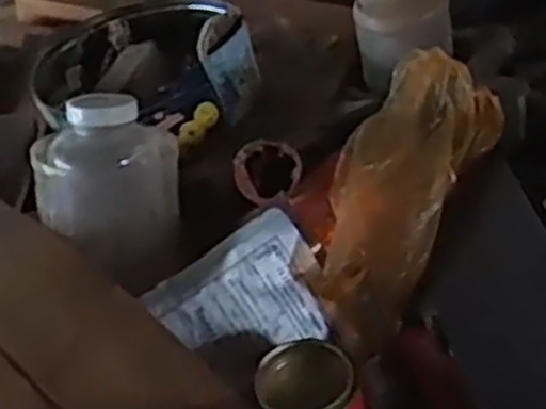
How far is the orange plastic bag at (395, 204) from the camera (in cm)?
69.8
